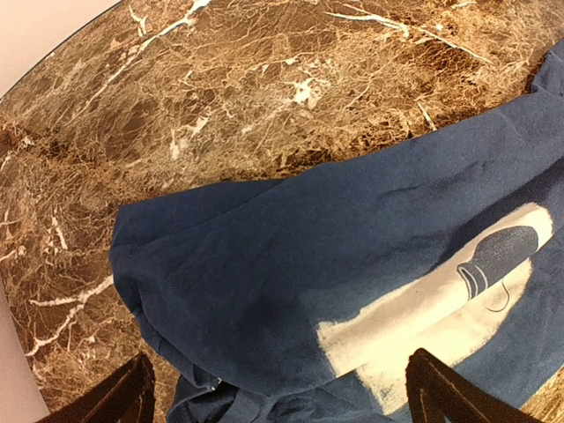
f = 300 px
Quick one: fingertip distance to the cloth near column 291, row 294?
I estimate 7.6 cm.
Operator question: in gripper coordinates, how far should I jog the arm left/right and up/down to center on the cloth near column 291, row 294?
The gripper should go 0.7 cm to the right and 2.4 cm down.
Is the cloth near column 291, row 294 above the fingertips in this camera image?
Yes.
